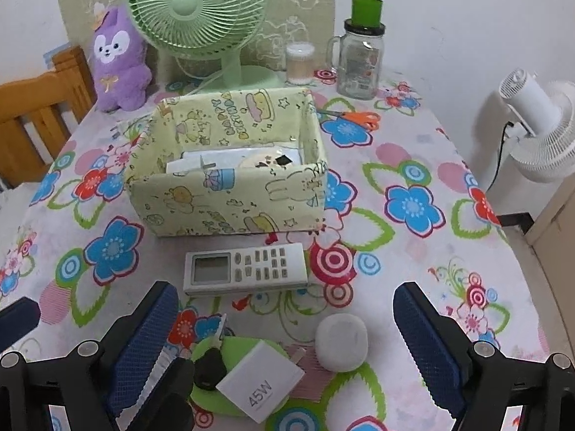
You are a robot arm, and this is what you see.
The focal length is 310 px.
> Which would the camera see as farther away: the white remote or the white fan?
The white fan, by depth.
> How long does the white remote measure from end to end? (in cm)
About 12.2 cm, I think.
